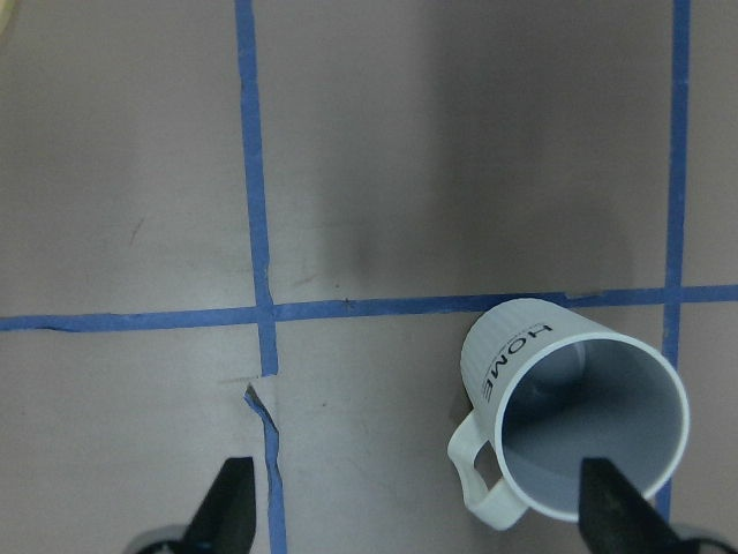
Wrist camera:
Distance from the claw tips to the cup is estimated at 19 cm.
